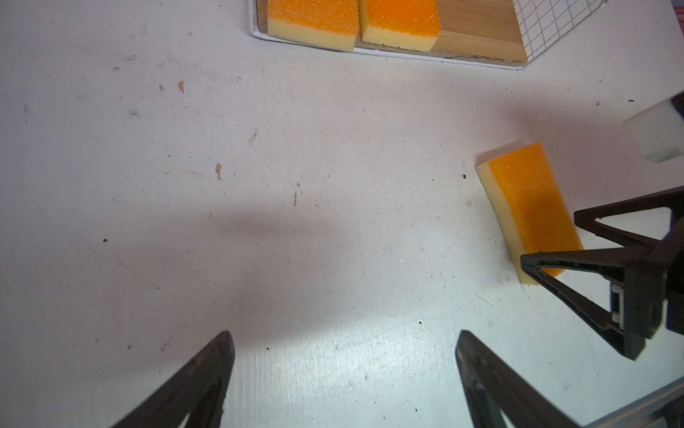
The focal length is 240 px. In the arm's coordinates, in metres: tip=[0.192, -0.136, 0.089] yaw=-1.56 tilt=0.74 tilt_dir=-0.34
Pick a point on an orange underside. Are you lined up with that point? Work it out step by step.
Orange underside: at (326, 15)
Spot straight below the gripper: (307, 312)
Offset right in the image: about 0.002 m
Offset up in the image: about 0.203 m
Image right, in the arm's axes = (cos(yaw), sin(yaw)) = (cos(-1.56), sin(-1.56)) = (0.011, -1.000)
Image up, in the arm's axes = (-sin(yaw), cos(yaw)) = (1.000, 0.011)
Move = offset right * image right + offset up * image up = 0.002 * (0.011, -1.000) + 0.203 * (1.000, 0.011) = (0.203, 0.000) m
Goal = tip + move = (0.192, -0.136) + (0.203, 0.000) = (0.395, -0.136) m
Distance to move = sqrt(0.203^2 + 0.000^2) = 0.203 m
Lined up (within 0.02 m)? 0.203 >= 0.02, so no
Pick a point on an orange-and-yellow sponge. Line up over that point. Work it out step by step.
Orange-and-yellow sponge: at (516, 177)
Spot straight below the gripper: (307, 312)
Offset right in the image: about 0.192 m
Offset up in the image: about 0.107 m
Image right, in the arm's axes = (cos(yaw), sin(yaw)) = (cos(-1.56), sin(-1.56)) = (0.011, -1.000)
Image up, in the arm's axes = (-sin(yaw), cos(yaw)) = (1.000, 0.011)
Move = offset right * image right + offset up * image up = 0.192 * (0.011, -1.000) + 0.107 * (1.000, 0.011) = (0.109, -0.191) m
Goal = tip + move = (0.192, -0.136) + (0.109, -0.191) = (0.301, -0.327) m
Distance to move = sqrt(0.109^2 + (-0.191)^2) = 0.220 m
Lined up before the move (within 0.02 m)? 0.220 >= 0.02, so no
